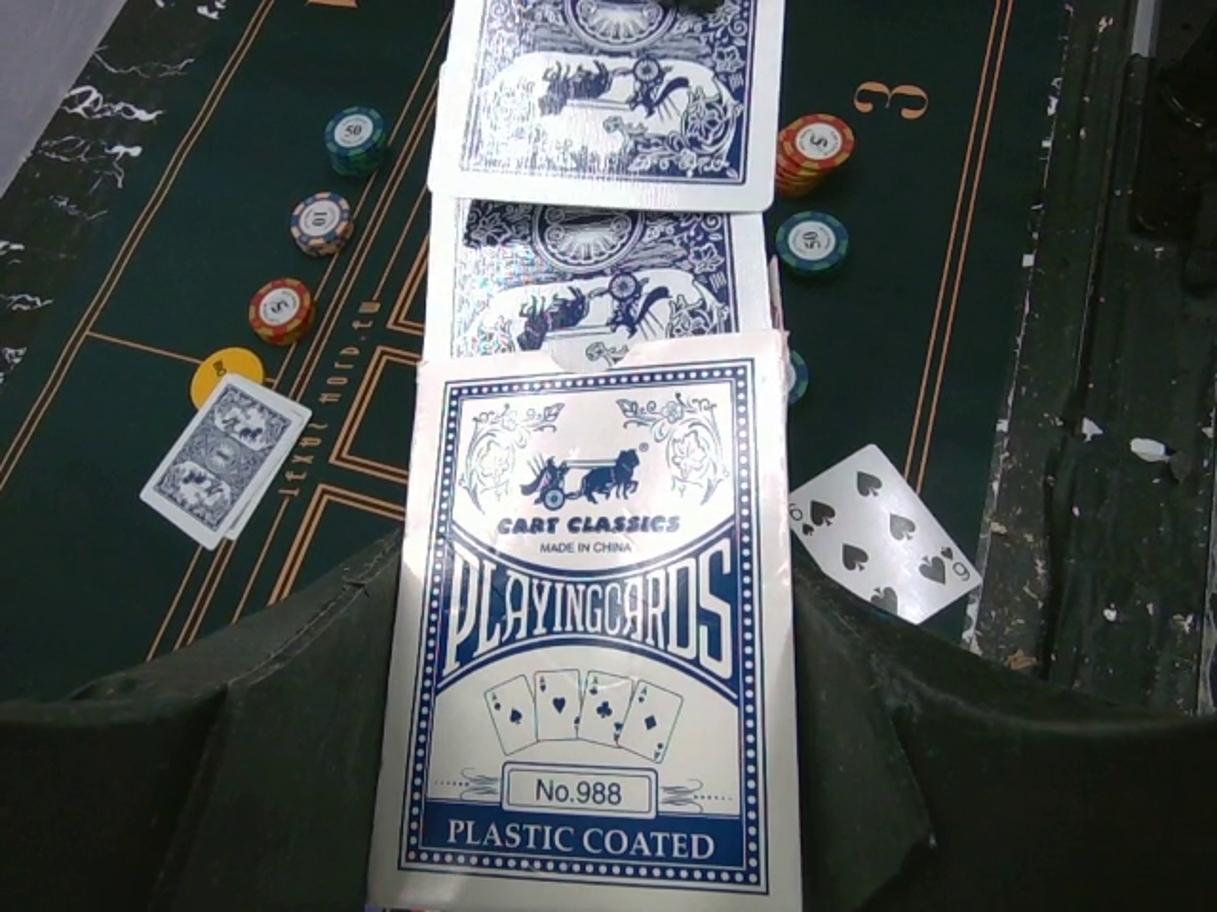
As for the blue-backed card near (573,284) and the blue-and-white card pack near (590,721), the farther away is the blue-backed card.
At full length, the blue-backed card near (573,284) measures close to 64 mm.
